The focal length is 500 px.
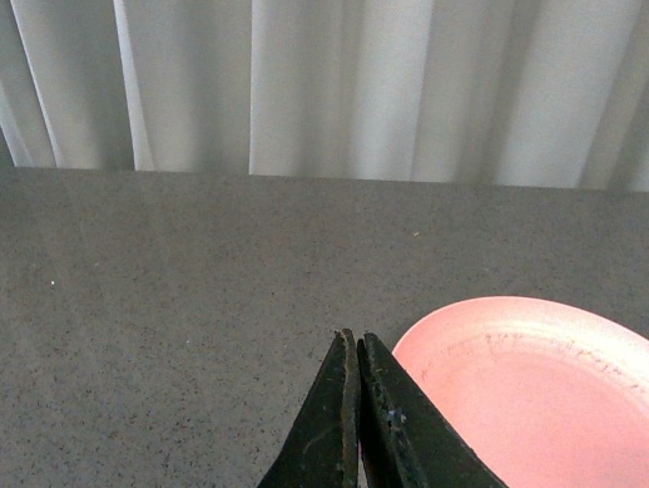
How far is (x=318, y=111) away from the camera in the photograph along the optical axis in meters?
0.605

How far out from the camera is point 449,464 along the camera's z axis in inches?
2.57

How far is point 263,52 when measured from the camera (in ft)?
1.796

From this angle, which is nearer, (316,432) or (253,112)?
(316,432)

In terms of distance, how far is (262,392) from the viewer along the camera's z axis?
366 mm

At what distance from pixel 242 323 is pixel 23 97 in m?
0.438

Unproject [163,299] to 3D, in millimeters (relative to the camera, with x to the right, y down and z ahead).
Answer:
(-147, 50, 452)

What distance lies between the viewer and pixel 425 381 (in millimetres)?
371

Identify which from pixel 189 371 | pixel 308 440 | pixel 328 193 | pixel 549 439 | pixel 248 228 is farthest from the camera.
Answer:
pixel 328 193

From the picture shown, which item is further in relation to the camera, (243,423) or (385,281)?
(385,281)

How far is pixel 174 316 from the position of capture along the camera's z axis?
431 millimetres

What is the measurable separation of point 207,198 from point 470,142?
33.3cm

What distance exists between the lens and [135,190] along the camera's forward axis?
0.629 metres

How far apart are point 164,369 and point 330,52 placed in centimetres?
38.6

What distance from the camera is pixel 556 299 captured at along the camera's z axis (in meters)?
0.460

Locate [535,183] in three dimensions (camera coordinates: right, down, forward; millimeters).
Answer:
(271, -77, 650)

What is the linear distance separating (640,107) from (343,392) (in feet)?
2.184
